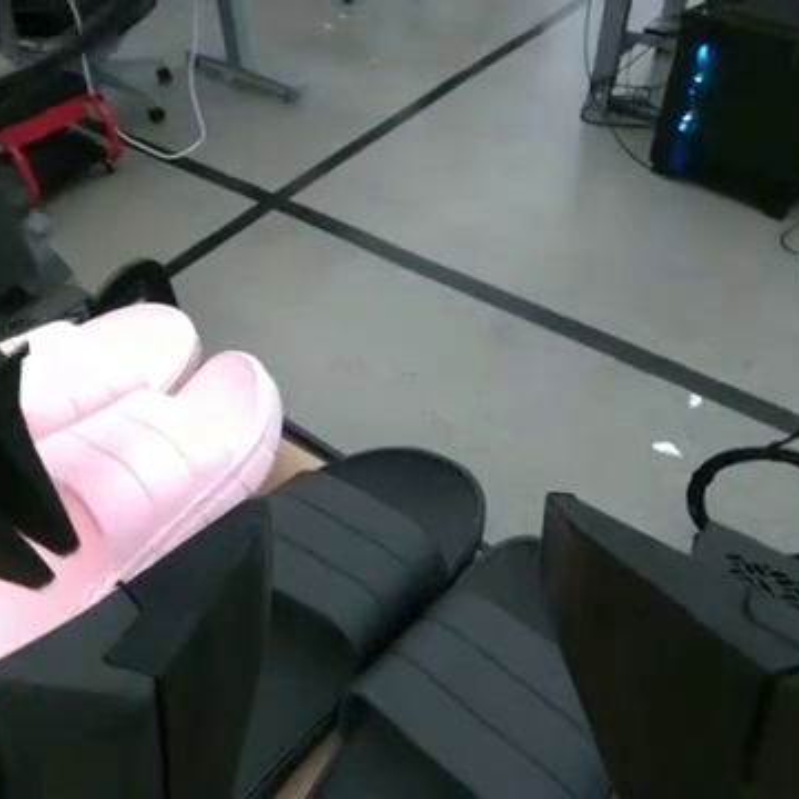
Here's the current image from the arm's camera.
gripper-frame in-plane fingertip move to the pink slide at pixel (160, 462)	Left by 9.2 cm, down by 8.9 cm
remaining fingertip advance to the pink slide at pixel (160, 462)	20.9 cm
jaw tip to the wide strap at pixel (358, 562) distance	19.6 cm
